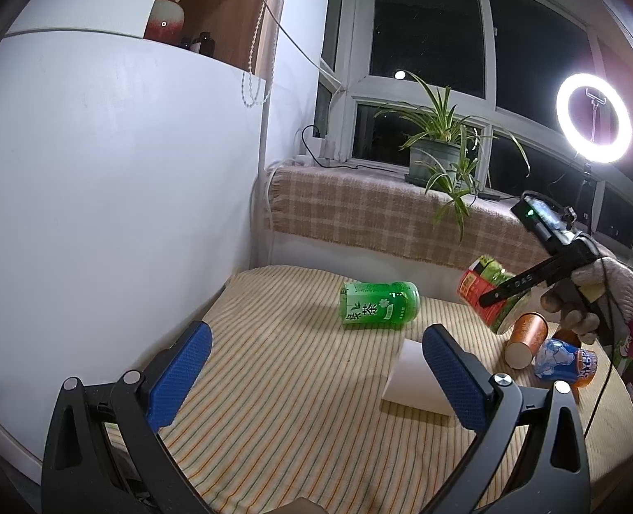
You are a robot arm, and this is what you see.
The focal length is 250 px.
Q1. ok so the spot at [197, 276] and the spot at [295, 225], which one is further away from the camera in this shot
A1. the spot at [295, 225]

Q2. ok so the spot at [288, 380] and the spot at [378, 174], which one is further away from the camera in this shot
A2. the spot at [378, 174]

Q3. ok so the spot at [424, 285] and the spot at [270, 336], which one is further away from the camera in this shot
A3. the spot at [424, 285]

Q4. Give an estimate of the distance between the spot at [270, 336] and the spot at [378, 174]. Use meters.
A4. ~0.487 metres

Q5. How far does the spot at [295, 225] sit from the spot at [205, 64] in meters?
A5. ~0.363 metres

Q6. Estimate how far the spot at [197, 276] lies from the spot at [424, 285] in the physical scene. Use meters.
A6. ~0.441 metres

